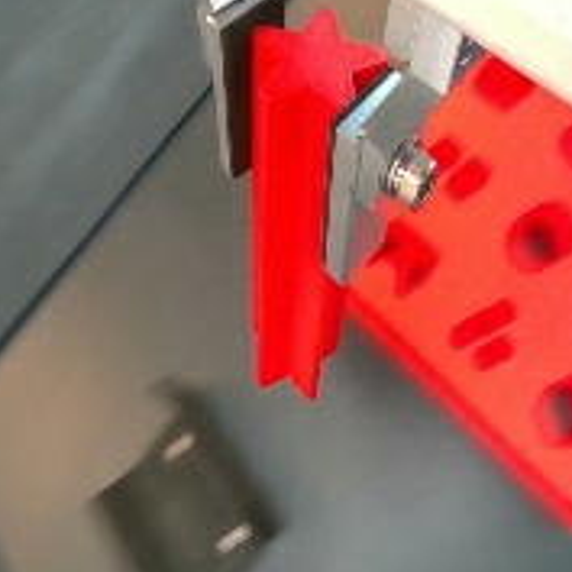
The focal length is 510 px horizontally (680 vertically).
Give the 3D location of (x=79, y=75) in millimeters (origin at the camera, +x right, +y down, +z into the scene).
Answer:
(-193, -147, 465)

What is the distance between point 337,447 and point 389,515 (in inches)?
2.24

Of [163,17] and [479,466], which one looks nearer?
[479,466]

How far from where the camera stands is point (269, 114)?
123 mm

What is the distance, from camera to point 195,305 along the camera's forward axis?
46.9cm

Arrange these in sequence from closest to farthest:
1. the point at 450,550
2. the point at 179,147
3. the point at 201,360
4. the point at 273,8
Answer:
the point at 273,8 < the point at 450,550 < the point at 201,360 < the point at 179,147

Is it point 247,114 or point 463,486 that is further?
point 463,486

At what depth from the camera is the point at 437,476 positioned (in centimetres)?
40.2

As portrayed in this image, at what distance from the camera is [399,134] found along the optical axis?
10.4 cm

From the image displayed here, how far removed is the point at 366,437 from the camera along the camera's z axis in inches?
16.44

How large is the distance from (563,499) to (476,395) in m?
0.074

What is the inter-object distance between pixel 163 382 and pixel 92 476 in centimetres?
9.2

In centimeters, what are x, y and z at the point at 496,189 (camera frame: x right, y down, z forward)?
(16.0, -5.5, 38.7)

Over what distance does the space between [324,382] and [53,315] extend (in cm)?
27.5

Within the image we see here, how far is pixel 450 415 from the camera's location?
40.9cm

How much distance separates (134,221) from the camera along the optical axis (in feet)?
1.633

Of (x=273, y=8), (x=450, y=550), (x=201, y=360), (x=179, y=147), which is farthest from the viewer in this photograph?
(x=179, y=147)

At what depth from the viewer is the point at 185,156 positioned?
0.501m

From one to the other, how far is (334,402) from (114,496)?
0.643 feet

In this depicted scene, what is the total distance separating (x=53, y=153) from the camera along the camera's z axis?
47.2cm

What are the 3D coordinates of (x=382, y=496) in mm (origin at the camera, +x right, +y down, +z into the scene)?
(78, 127, 406)

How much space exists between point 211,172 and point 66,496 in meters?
0.265
